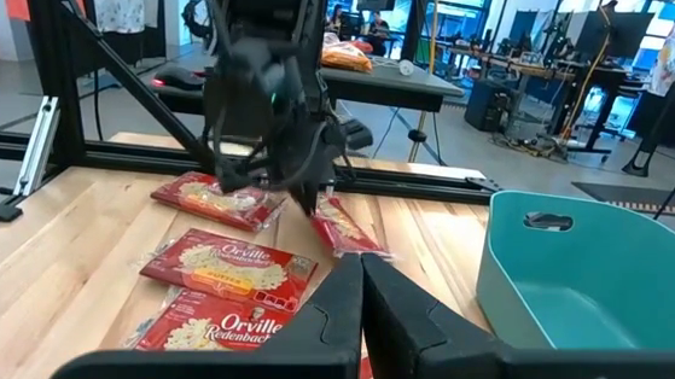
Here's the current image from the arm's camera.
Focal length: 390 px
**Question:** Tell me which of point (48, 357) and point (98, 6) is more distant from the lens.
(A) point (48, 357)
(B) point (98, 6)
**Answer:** B

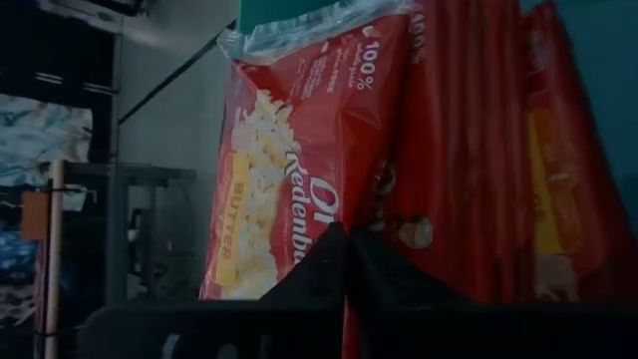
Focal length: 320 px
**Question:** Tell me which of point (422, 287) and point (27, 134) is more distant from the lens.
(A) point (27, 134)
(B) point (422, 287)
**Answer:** A

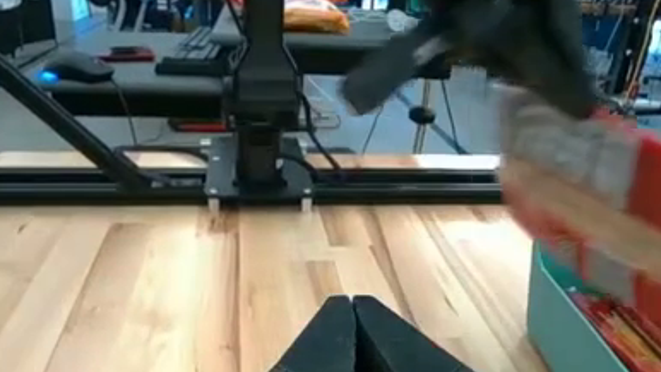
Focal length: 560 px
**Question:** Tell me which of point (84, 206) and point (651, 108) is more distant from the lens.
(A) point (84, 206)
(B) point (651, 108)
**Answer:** B

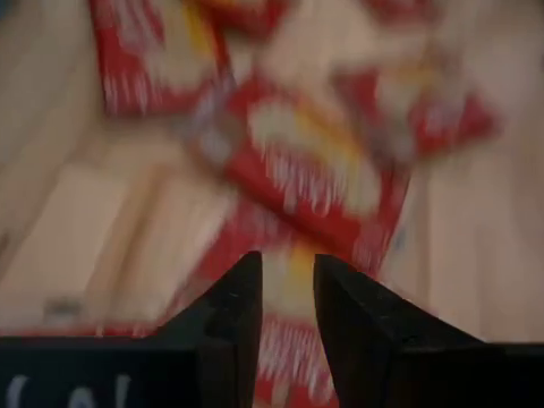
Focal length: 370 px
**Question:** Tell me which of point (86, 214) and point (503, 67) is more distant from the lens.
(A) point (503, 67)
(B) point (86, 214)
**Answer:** A

